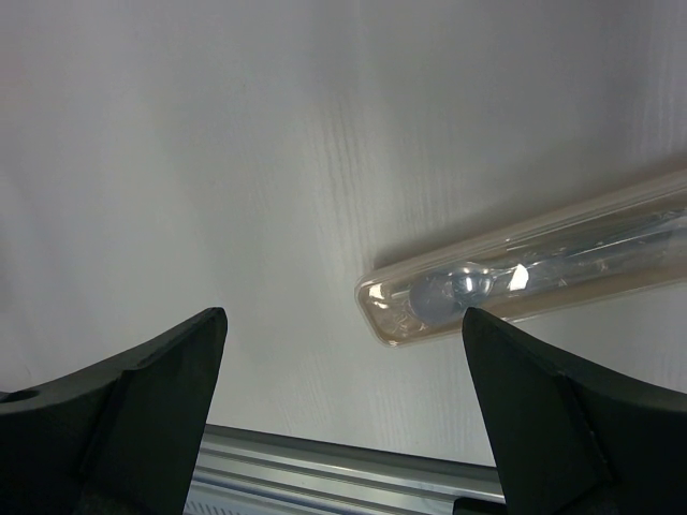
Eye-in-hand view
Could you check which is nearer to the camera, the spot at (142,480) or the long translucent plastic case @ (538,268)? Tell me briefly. Going with the spot at (142,480).
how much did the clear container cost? can't tell that from a photo
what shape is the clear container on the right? long and narrow with rounded corners
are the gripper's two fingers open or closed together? the two fingers are open, with a wide gap between them.
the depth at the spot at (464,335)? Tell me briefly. Depth: 149mm.
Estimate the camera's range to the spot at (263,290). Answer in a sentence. It's roughly 311mm from the lens.
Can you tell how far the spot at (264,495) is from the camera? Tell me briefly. Somewhere near 425mm.
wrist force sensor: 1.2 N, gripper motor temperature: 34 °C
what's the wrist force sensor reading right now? the wrist force sensor reads 1.2 N.
